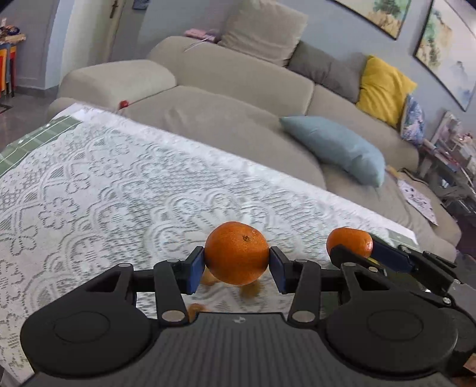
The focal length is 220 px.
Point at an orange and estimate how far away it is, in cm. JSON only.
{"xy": [237, 250], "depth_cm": 13.5}
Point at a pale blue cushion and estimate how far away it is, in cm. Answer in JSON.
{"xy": [333, 143], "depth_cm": 72.9}
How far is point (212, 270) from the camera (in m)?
0.140
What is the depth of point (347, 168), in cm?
72.8
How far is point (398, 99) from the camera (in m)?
1.090
